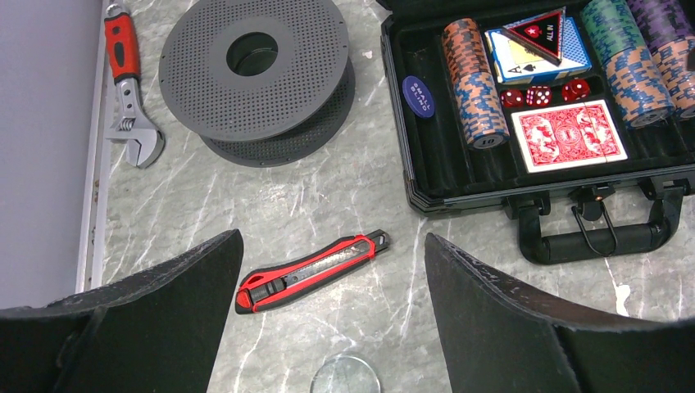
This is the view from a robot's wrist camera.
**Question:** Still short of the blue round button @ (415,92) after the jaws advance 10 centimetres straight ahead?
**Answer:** yes

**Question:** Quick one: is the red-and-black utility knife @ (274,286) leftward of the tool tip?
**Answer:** yes

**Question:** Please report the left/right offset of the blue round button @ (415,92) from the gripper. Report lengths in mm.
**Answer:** 75 millimetres right

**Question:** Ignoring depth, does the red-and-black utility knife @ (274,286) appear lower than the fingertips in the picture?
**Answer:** yes

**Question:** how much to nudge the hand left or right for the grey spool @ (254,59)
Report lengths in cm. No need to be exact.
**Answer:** 10 centimetres left

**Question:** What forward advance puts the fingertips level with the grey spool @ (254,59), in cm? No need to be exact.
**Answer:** 28 centimetres

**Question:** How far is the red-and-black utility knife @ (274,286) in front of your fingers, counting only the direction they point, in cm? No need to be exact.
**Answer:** 7 centimetres

